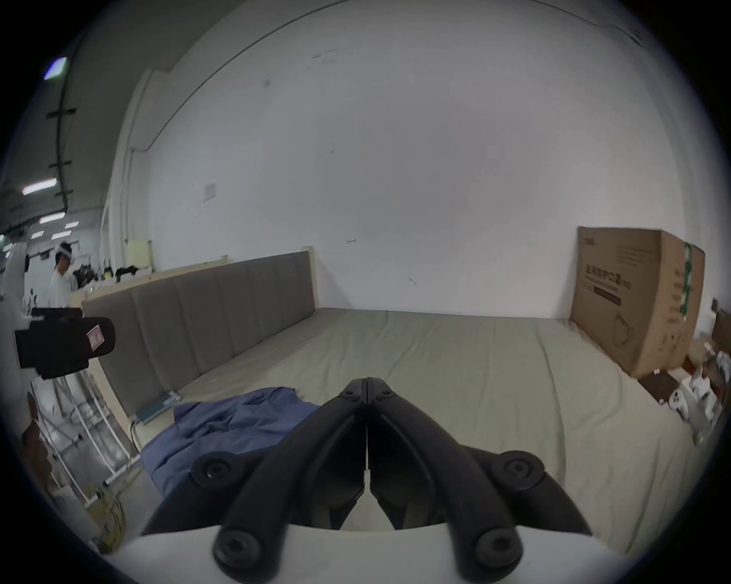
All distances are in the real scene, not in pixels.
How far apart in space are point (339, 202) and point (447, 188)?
1.925 feet

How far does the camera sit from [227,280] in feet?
2.287

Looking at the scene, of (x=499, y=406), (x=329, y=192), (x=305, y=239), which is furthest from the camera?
(x=305, y=239)

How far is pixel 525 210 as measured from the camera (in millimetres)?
818

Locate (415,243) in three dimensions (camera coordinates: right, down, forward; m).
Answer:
(0.254, -0.250, 1.058)

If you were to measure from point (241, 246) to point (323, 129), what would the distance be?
102.8cm

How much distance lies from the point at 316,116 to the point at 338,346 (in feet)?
4.371

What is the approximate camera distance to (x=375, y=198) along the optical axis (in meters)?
1.066

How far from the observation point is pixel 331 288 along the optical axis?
1.283 meters

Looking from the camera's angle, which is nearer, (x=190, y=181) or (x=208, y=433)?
(x=208, y=433)

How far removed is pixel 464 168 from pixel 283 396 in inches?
46.75

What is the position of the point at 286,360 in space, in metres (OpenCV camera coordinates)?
(-0.276, 0.239, 0.705)

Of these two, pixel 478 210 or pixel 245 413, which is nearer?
pixel 245 413

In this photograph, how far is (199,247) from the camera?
168.4cm

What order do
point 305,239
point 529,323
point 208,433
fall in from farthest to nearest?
point 305,239, point 529,323, point 208,433

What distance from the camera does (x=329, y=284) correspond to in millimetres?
1284

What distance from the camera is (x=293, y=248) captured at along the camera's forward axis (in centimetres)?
130.7

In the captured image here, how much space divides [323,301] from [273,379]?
0.766m

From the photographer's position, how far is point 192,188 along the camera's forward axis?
5.150ft

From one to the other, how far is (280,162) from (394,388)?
1.442 metres

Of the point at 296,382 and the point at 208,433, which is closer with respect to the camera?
the point at 208,433

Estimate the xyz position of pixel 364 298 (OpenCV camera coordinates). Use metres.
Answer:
(-0.007, 0.035, 1.229)

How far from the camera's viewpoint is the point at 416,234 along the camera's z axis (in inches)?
41.09
